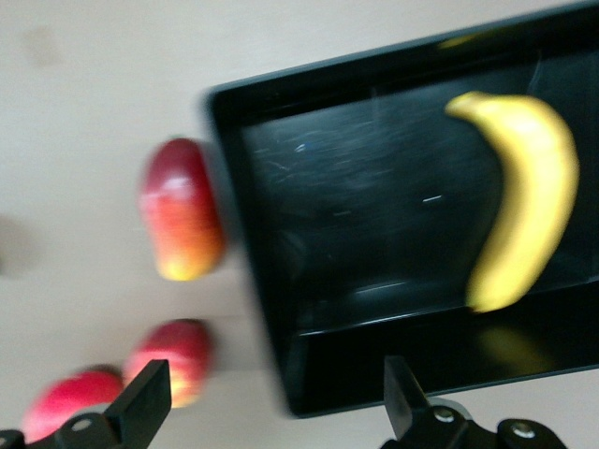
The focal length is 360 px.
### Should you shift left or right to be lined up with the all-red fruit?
left

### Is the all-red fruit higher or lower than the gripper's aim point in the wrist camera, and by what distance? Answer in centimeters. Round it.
11 down

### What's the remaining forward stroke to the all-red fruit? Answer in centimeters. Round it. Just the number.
15

